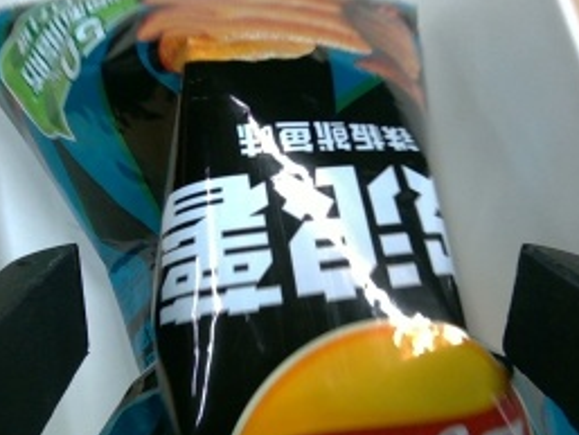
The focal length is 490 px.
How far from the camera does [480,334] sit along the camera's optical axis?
0.671 ft

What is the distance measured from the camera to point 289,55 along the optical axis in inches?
4.14

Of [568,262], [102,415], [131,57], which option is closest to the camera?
[568,262]

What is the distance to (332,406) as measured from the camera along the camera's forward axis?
7.7 cm

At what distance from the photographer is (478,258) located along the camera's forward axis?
20.2 centimetres

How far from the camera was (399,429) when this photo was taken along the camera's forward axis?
0.079m

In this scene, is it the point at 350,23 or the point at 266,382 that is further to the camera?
the point at 350,23

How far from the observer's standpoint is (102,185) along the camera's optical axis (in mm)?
125

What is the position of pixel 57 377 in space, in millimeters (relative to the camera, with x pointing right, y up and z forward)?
(-39, -27, 79)

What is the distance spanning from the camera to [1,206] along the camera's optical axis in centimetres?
17.1

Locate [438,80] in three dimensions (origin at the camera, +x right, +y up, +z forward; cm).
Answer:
(6.1, 5.6, 20.8)

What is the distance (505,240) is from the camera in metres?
0.190

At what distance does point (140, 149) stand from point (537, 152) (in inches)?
5.25

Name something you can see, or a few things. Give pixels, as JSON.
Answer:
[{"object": "chip bag", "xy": [307, 244]}]

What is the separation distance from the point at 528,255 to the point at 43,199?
0.159 metres

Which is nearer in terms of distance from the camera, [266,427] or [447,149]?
[266,427]

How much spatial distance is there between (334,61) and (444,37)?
0.377 ft
